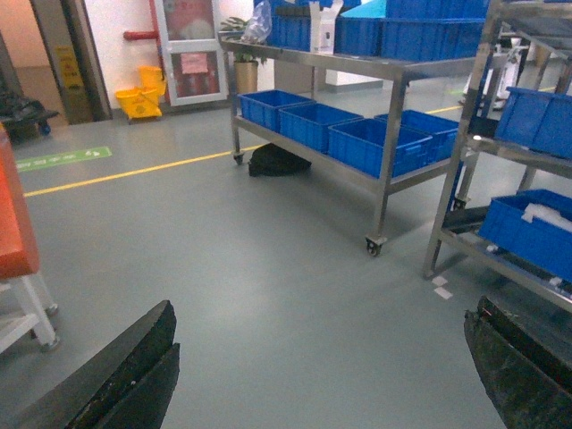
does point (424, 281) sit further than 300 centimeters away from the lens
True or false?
False
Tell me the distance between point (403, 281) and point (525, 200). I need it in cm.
~62.7 centimeters
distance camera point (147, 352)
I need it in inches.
The camera is 3.3 inches from point (147, 352).
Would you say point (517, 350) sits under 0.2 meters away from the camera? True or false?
True
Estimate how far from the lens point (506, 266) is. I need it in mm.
1311 millimeters from the camera.
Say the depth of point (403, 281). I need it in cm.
About 163.3 centimeters.
